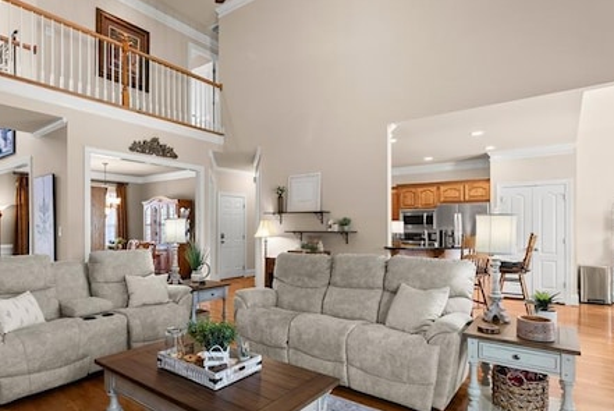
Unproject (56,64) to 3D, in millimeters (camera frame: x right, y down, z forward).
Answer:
(-3833, -2129, 5577)

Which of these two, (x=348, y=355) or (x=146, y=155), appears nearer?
(x=348, y=355)

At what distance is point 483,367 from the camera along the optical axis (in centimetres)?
307

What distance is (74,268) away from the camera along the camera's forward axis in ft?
11.9

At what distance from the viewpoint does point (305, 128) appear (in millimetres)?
5952

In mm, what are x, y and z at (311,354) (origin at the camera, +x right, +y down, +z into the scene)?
(23, 1220, 2997)

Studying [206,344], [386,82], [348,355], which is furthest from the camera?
[386,82]

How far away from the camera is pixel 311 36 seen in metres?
5.99

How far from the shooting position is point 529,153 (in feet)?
22.1

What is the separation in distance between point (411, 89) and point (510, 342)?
11.6ft

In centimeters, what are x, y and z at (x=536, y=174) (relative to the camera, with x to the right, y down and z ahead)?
(383, -49, 671)

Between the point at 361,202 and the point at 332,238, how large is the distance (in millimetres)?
725

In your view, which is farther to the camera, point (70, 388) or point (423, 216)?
point (423, 216)

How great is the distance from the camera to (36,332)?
2.65 m

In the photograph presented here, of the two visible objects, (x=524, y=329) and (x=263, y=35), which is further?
(x=263, y=35)

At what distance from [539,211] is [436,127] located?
2736mm

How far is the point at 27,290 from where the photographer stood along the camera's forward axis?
10.4ft

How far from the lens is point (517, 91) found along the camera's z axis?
432cm

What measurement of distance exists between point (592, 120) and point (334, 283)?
516 cm

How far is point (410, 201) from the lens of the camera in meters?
8.41

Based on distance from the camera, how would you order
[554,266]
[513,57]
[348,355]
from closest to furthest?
[348,355], [513,57], [554,266]

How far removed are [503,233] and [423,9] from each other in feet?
11.4

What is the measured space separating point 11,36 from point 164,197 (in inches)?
186
